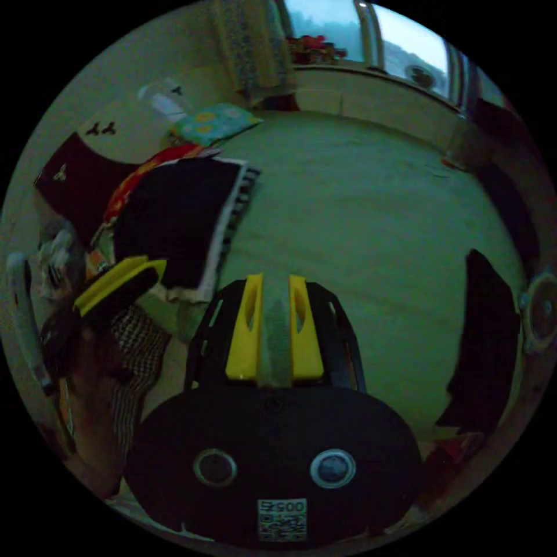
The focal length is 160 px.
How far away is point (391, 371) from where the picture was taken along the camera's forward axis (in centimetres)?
25.4

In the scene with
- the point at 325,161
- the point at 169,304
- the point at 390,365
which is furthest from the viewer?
the point at 325,161

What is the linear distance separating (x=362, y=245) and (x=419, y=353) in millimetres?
284

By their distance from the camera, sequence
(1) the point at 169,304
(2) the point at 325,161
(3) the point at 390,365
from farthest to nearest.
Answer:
(2) the point at 325,161 → (1) the point at 169,304 → (3) the point at 390,365

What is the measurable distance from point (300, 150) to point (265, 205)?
439 millimetres

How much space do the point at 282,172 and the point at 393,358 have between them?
673 millimetres

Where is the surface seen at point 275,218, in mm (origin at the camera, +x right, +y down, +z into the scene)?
(-13, -182, 439)

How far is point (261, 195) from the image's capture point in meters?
0.492

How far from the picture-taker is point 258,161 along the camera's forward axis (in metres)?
0.609

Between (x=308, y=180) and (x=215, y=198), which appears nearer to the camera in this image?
(x=215, y=198)

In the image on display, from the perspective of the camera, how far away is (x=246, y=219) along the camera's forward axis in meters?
0.454

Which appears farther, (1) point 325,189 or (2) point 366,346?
(1) point 325,189

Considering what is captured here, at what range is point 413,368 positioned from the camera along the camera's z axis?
0.809 ft

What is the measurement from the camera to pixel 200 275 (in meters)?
0.354

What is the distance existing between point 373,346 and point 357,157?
76.9 cm

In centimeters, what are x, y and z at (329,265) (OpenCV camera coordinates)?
(11.2, -4.1, 35.9)

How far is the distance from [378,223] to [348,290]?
0.226 meters

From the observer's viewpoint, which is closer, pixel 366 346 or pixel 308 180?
pixel 366 346

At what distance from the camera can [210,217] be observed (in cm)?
34.6

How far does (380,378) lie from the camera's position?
254 millimetres

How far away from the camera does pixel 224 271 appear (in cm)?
39.6

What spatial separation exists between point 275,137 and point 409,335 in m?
1.116

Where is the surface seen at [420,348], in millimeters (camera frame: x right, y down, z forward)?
(303, 140, 258)
